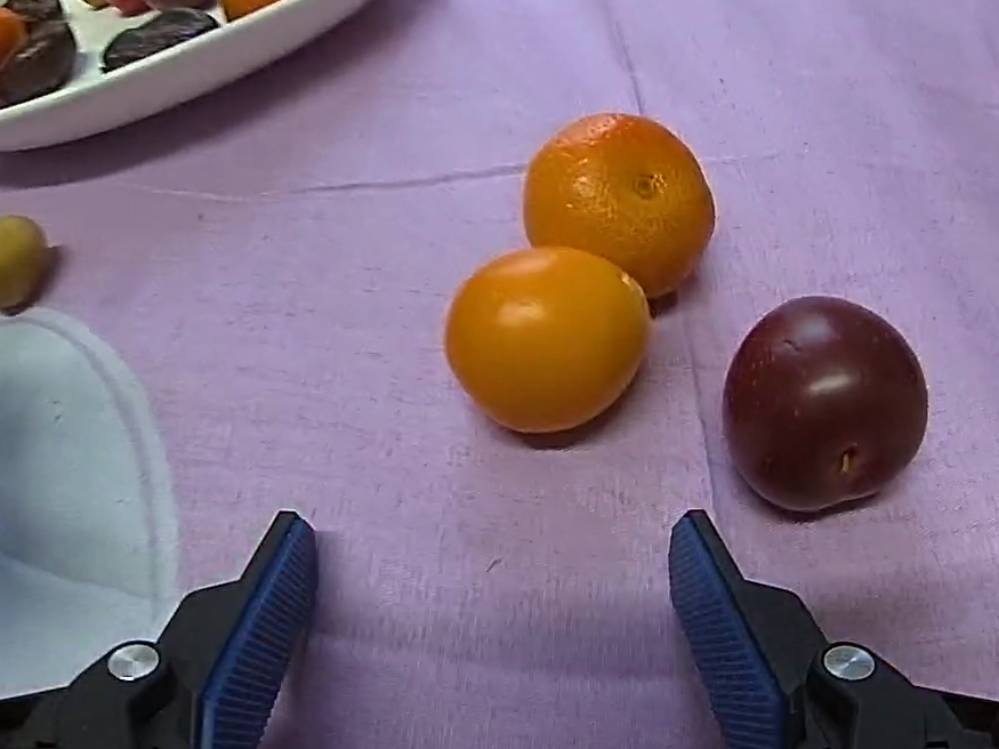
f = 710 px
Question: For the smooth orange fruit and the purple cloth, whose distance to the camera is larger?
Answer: the purple cloth

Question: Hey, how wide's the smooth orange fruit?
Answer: about 0.037 m

